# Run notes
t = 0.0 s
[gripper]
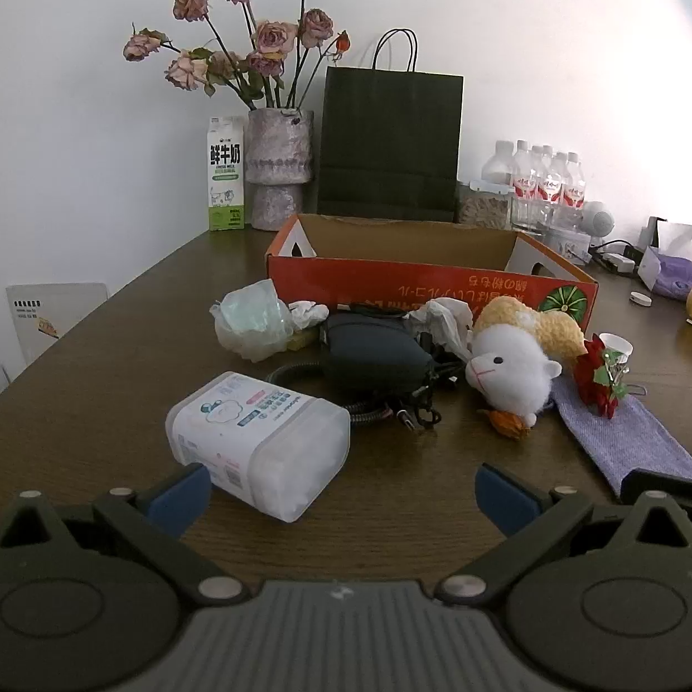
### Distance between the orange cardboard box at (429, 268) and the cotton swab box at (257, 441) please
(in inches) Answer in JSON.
{"answer_in": 9.3}

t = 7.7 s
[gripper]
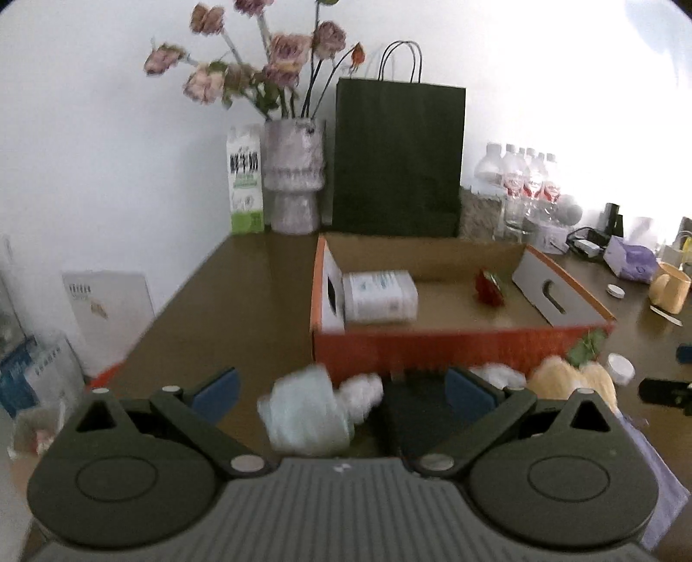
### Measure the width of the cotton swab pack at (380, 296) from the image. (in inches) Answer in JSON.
{"answer_in": 3.3}

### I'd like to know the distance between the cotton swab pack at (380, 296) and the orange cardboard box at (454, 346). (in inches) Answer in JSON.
{"answer_in": 4.9}

